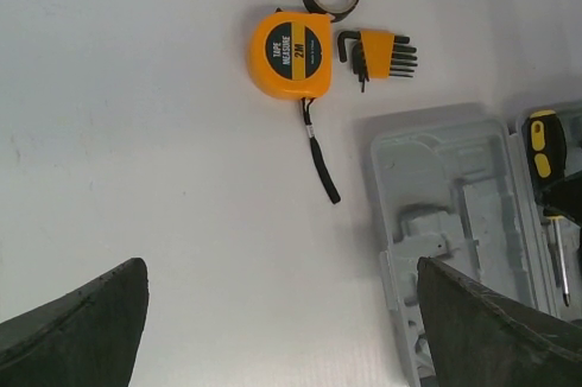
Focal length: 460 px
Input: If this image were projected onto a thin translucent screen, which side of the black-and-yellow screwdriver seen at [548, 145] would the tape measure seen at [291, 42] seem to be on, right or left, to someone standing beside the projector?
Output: left
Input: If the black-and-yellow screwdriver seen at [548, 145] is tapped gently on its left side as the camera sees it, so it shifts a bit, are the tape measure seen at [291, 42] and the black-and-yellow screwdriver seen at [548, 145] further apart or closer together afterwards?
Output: further apart
